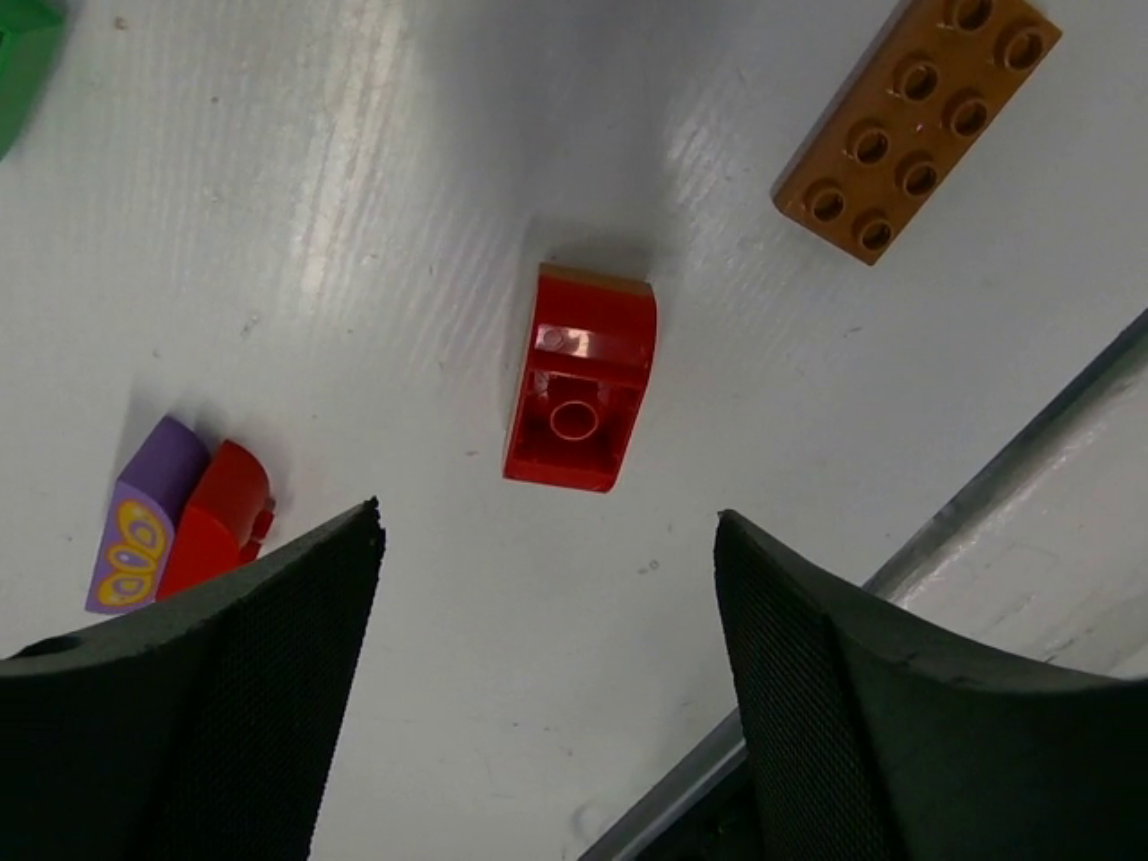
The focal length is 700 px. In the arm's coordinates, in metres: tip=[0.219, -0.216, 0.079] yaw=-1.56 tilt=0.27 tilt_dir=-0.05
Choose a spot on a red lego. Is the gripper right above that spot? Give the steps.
Red lego: pixel (587, 366)
Where the gripper would land: (548, 399)
Offset right in the image ~ 0.010 m
Offset up in the image ~ 0.011 m
Image right, in the arm's axes = (cos(yaw), sin(yaw)) = (cos(-1.56), sin(-1.56)) = (0.011, -1.000)
Image up, in the arm's axes = (-sin(yaw), cos(yaw)) = (1.000, 0.011)
Move = offset right * image right + offset up * image up = 0.010 * (0.011, -1.000) + 0.011 * (1.000, 0.011) = (0.011, -0.010) m
Goal = tip + move = (0.219, -0.216) + (0.011, -0.010) = (0.230, -0.226) m
Distance to move = sqrt(0.011**2 + (-0.010)**2) = 0.015 m
Lined up (within 0.02 m)? 0.015 < 0.02, so yes
